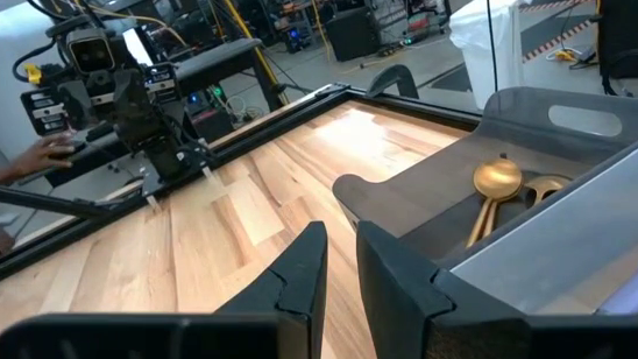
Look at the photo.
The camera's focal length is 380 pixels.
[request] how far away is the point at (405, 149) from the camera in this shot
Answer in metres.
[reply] 0.485 m
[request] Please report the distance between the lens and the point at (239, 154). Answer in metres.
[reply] 0.702 m
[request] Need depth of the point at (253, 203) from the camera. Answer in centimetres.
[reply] 51.5 cm
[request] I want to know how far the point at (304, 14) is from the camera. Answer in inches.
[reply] 201.0 in
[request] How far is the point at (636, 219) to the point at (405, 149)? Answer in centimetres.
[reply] 26.9 cm
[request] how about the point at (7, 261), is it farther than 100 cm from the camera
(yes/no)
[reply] No
